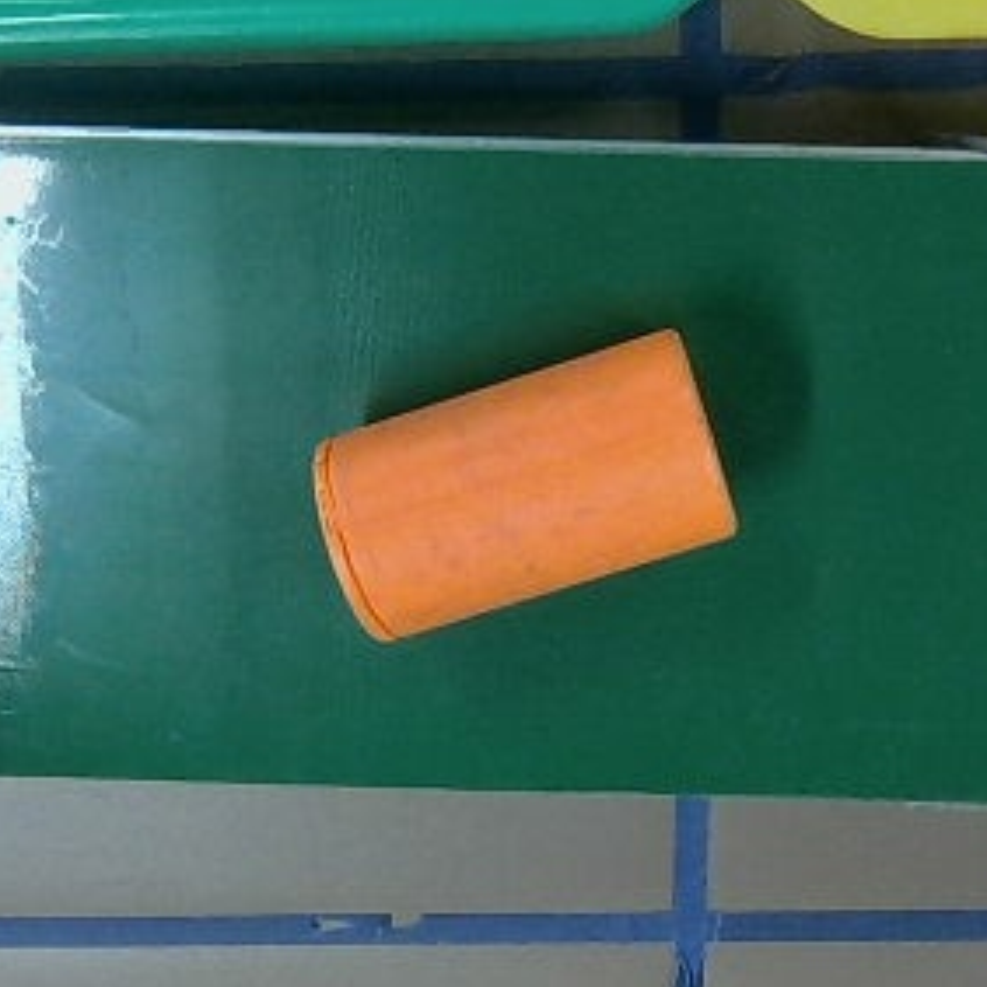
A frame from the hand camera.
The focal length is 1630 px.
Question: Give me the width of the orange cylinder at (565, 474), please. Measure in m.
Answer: 0.044 metres

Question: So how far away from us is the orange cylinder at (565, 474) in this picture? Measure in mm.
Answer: 335 millimetres

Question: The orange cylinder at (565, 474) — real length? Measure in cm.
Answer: 8.2 centimetres

